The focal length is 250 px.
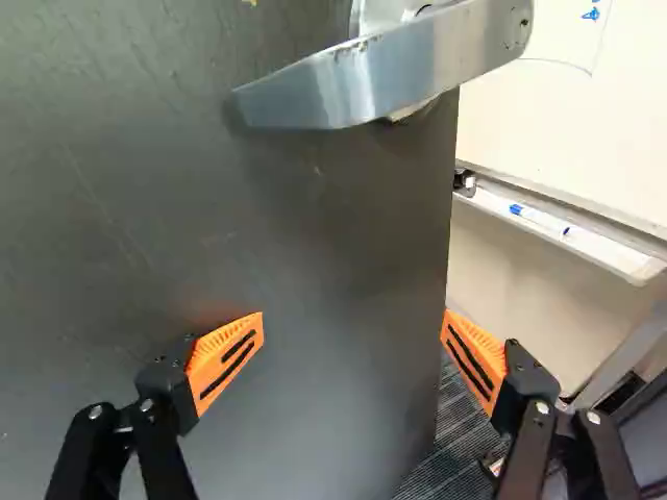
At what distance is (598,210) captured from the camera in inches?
17.04

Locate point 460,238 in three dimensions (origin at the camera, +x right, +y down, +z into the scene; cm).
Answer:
(47.3, -9.2, 99.4)

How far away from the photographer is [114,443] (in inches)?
3.83

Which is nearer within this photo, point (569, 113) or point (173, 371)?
point (173, 371)

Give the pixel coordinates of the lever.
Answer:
(386, 68)

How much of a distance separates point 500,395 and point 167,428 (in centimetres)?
14.3

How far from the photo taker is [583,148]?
16.84 inches

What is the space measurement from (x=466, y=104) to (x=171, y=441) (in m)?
0.749

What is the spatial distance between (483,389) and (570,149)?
54.1 centimetres

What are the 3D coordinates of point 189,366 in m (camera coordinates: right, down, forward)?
(-0.076, 0.052, 0.122)

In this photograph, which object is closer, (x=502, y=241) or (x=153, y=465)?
(x=153, y=465)

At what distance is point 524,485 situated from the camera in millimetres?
76

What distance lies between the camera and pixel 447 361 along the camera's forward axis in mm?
993

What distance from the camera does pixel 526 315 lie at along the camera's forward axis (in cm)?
82.1

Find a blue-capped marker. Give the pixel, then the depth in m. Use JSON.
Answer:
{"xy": [541, 219], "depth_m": 0.506}

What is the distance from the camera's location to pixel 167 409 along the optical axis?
0.103 meters

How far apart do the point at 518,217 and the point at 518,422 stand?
54.8cm

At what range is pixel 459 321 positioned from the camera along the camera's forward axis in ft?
0.516
